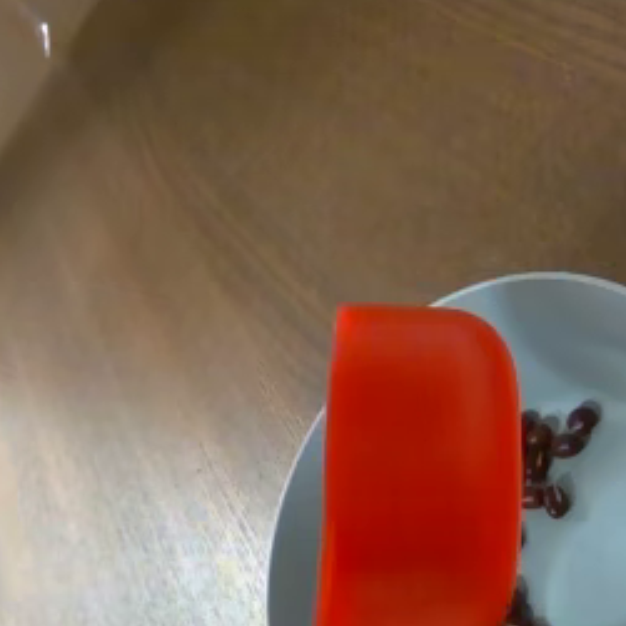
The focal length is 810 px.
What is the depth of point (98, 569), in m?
0.431
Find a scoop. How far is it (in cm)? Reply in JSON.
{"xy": [422, 402], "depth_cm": 9.7}
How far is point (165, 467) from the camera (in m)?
0.420
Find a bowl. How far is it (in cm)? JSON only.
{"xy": [599, 347], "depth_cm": 18.5}
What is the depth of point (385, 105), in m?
0.395
